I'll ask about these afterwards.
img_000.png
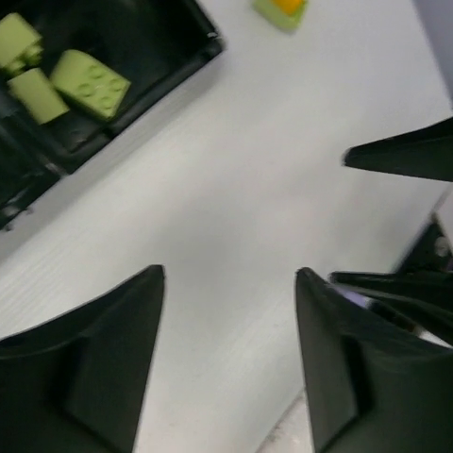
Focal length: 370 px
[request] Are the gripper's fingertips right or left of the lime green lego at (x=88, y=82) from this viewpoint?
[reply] Right.
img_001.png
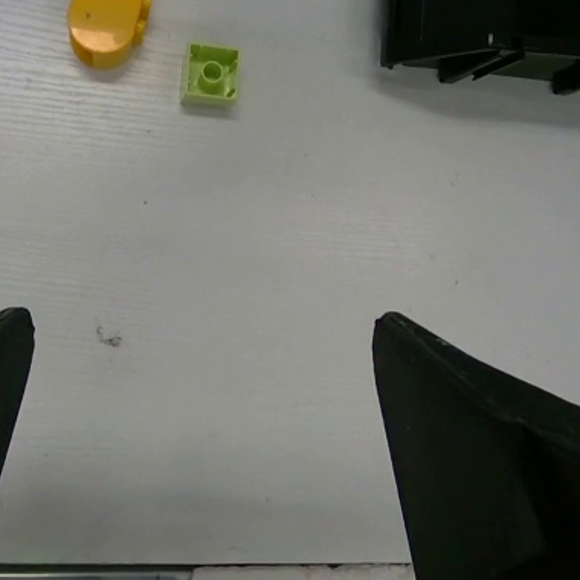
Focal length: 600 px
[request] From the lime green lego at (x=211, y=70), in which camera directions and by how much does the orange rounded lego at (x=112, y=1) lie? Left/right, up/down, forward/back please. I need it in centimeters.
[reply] Left by 5.5cm, up by 3.0cm, back by 2.9cm.
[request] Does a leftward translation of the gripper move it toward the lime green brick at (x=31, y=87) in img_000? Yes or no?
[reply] Yes.
